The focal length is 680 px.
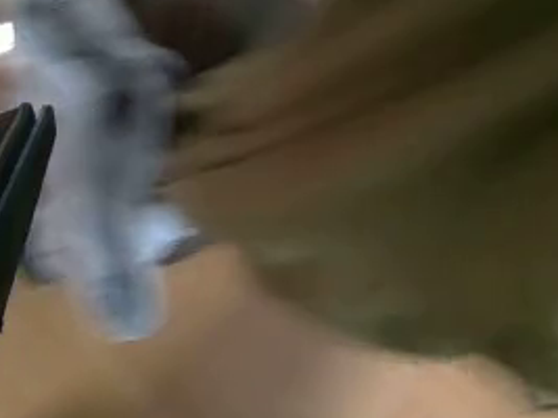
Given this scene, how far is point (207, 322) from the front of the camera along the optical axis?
2.918ft

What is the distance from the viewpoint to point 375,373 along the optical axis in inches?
35.85

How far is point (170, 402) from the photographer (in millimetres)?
829

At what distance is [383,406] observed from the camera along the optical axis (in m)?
0.894

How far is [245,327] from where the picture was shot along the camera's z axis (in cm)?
90.1

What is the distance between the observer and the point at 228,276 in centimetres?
92.0

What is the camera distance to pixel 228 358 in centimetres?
87.5

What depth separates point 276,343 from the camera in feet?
2.954

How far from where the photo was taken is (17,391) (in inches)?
31.24
